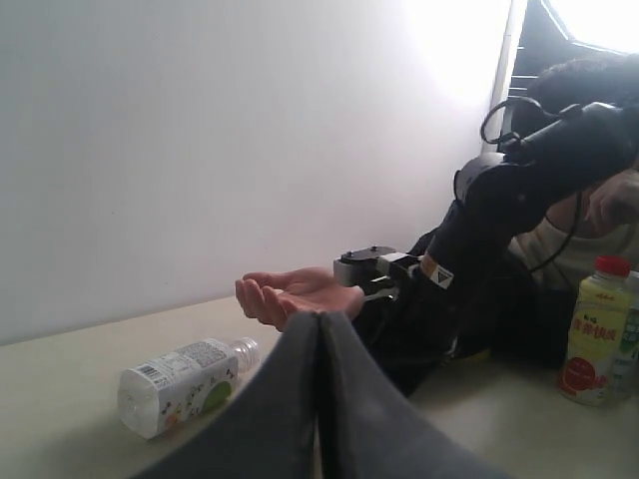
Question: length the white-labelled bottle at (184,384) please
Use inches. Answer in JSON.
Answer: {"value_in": 6.8}

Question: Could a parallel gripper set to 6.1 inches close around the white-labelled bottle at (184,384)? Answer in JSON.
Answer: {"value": true}

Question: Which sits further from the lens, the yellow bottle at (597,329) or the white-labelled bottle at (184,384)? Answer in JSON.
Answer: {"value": "yellow bottle"}

